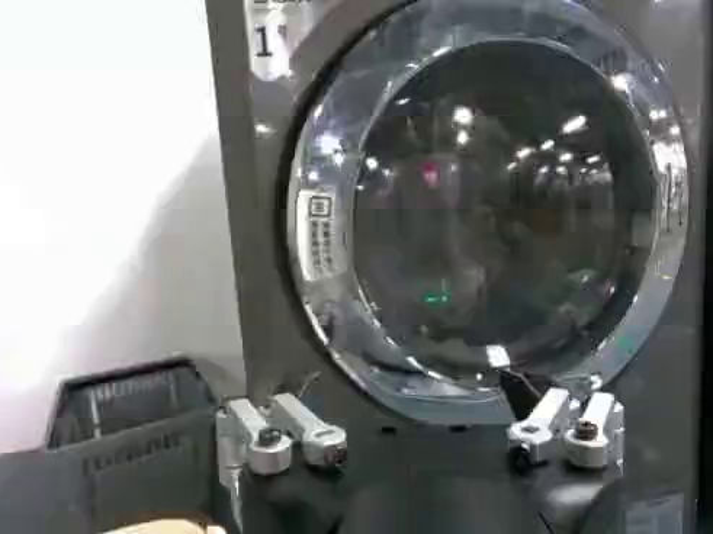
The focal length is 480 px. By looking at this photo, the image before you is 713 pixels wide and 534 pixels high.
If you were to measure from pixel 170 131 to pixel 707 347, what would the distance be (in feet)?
4.285

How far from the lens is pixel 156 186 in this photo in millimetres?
1314

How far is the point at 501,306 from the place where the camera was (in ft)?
2.188

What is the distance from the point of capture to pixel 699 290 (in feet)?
2.342

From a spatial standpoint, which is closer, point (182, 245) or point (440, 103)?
point (440, 103)

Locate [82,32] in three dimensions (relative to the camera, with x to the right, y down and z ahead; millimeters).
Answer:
(-671, -577, 1236)

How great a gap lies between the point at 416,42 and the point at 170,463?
82.5 cm

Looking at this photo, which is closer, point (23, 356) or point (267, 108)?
point (267, 108)

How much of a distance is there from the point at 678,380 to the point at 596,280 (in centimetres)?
23.4

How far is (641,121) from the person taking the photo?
0.613 meters

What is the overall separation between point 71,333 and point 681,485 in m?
1.392

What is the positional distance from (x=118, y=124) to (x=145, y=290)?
43.5 cm

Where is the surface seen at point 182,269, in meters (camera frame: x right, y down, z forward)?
(-0.472, 0.006, 1.348)

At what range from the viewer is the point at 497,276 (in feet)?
2.179

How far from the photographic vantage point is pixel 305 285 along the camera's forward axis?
0.573 meters

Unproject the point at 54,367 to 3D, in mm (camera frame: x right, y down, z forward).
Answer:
(-774, 260, 1288)

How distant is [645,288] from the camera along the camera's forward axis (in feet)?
2.069

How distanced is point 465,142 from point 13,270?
1.171 metres

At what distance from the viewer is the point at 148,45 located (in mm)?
1277

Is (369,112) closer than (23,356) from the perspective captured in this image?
Yes

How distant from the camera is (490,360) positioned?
2.136ft
